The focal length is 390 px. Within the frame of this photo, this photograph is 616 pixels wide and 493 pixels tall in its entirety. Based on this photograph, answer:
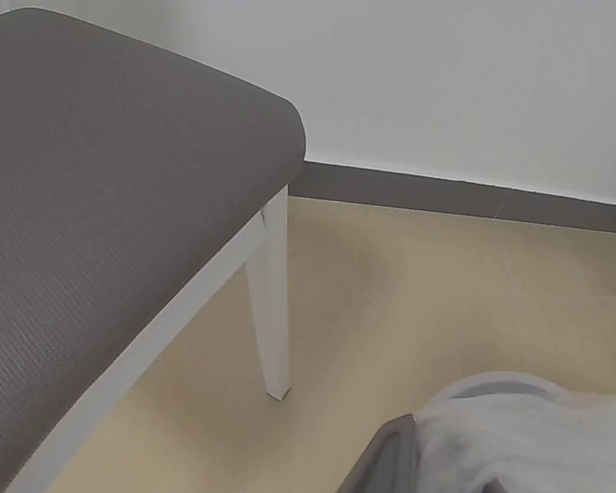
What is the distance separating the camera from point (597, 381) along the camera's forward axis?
1.812ft

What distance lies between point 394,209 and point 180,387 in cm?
51.6

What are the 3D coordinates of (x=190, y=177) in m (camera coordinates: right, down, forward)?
(-0.056, -0.031, 0.186)

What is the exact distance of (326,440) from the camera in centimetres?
51.4

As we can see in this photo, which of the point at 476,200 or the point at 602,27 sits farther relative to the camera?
the point at 476,200

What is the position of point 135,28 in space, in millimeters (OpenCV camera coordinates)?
(-287, -332, 569)

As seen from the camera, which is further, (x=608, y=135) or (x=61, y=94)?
(x=608, y=135)

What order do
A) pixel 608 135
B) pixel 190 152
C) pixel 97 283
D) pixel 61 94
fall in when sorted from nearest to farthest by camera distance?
pixel 97 283
pixel 190 152
pixel 61 94
pixel 608 135

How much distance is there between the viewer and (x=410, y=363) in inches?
23.13

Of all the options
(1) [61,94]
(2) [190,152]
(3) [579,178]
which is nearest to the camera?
(2) [190,152]

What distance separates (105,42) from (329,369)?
0.49 metres

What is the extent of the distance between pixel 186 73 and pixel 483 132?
563 millimetres

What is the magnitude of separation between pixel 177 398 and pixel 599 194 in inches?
35.52

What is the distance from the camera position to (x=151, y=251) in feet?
0.53

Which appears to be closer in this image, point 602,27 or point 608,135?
point 602,27

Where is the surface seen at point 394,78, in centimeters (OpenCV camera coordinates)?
(13.0, -27.0, 58.8)

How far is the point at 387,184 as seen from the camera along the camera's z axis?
0.76m

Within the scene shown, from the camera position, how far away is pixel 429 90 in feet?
1.95

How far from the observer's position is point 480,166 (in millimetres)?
700

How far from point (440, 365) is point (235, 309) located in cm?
33.6

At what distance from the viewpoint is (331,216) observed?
2.562 ft

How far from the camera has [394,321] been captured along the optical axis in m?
0.64

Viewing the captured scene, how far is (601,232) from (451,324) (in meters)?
0.52
